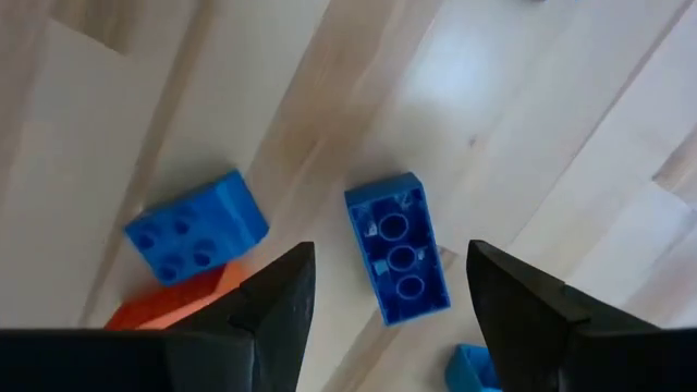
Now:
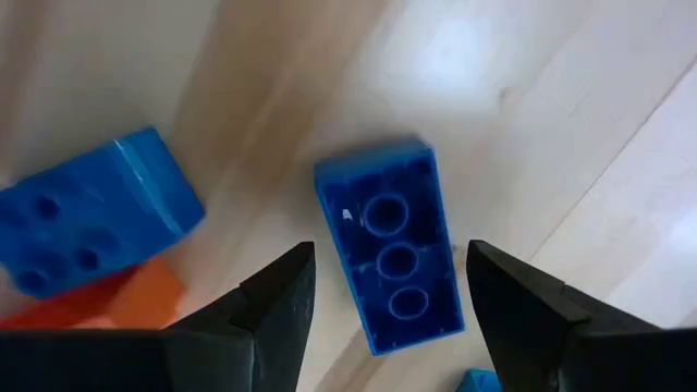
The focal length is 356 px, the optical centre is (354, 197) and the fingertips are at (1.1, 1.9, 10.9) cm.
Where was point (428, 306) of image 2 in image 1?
[424, 289]
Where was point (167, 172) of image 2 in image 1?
[244, 201]
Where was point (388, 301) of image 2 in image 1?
[396, 286]
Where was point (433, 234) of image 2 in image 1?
[425, 238]
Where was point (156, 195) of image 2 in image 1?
[241, 217]
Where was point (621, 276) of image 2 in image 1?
[578, 259]
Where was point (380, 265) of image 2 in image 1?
[390, 260]
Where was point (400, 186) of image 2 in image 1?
[402, 207]
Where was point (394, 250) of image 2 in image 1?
[399, 250]
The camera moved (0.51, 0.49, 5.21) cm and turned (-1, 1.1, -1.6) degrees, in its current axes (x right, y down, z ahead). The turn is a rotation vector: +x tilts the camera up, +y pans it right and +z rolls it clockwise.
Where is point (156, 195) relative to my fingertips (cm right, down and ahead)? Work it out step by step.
Match in image 1: (241, 217)
Lens distortion: small
With the camera's turn undone = (241, 217) rotated by (1, -1.1, 1.6) degrees = (233, 208)
Disparity in x = 233 − 156 = 77 px
Pixels from centre = 233 − 354 = -121 px
Depth = (focal length × move right − pixels from centre × move ahead) ÷ disparity = (356 × 0.51 − (-121) × 5.21) ÷ 77 = (181.56 − (-630.41)) ÷ 77 = 811.97 ÷ 77 = 10.5 cm
Right of the camera = (x − centre x) × depth ÷ focal length = (156 − 354) × 10.5 ÷ 356 = -5.8 cm
Down from the camera = (y − centre y) × depth ÷ focal length = (195 − 197) × 10.5 ÷ 356 = -0.1 cm
From the fingertips = (right, down, depth) − fingertips = (-5.8, -0.1, 10.5) − (1.1, 1.9, 10.9) = (-6.9, -2.0, -0.4) cm
Between the fingers? no
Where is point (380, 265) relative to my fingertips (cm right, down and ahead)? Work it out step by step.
Match in image 1: (390, 260)
Lens distortion: small
With the camera's turn undone = (390, 260) rotated by (1, -1.1, 1.6) degrees = (381, 254)
Disparity in y = 254 − 265 = -11 px
Pixels from centre = 254 − 197 = 57 px
Depth = (focal length × move down − pixels from centre × move ahead) ÷ disparity = (356 × 0.49 − 57 × 5.21) ÷ (-11) = (174.44 − 296.97) ÷ (-11) = -122.53 ÷ (-11) = 11.1 cm
Right of the camera = (x − centre x) × depth ÷ focal length = (380 − 354) × 11.1 ÷ 356 = 0.8 cm
Down from the camera = (y − centre y) × depth ÷ focal length = (265 − 197) × 11.1 ÷ 356 = 2.1 cm
From the fingertips = (right, down, depth) − fingertips = (0.8, 2.1, 11.1) − (1.1, 1.9, 10.9) = (-0.3, 0.2, 0.2) cm
Between the fingers? yes
